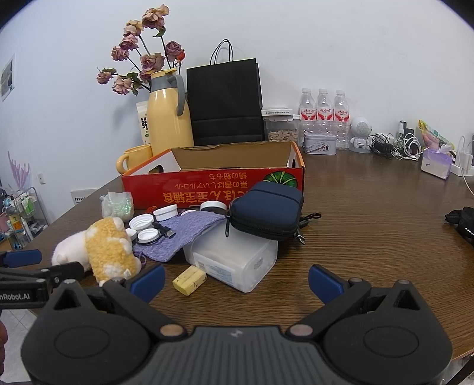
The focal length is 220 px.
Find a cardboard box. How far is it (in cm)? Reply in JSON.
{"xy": [190, 177], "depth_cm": 34.8}
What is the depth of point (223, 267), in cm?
20.1
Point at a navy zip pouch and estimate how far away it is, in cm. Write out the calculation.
Location: (269, 211)
Endpoints: (230, 206), (300, 213)
Size in pixels = √((300 - 230)² + (213 - 206)²) = 70 px
Real size ≈ 7.4 cm
Distance from the camera = focal length × real size / size in pixels = 220 × 7.4 / 70 = 23.3 cm
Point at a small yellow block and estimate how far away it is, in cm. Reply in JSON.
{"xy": [193, 277], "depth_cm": 21.8}
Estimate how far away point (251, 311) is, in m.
0.188
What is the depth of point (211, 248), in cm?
21.4
